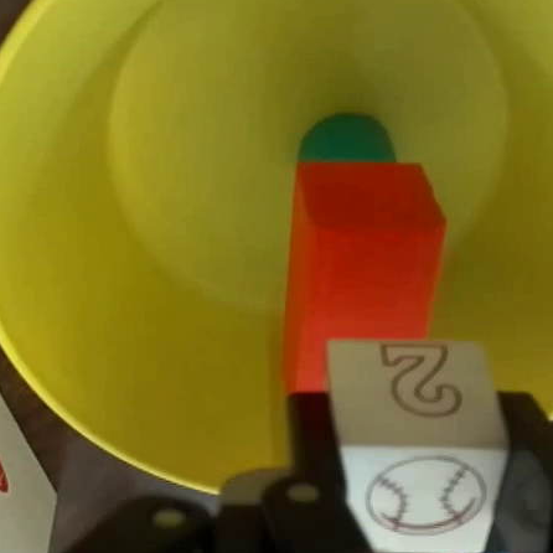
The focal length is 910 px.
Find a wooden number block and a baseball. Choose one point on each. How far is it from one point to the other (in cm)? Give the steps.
Wooden number block: at (419, 427), depth ≈ 15.2 cm
Baseball: at (425, 491), depth ≈ 15.4 cm
Difference across the image ≈ 1.1 cm
Depth difference = 15.4 − 15.2 = 0.2 cm
Total distance = √(difference across the image² + depth difference²) = √(1.1² + 0.2²) = 1.1 cm
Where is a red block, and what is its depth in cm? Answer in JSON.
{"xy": [365, 210], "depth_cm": 19.3}
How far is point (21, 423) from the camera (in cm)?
34.1
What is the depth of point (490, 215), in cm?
27.9
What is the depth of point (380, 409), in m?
0.155
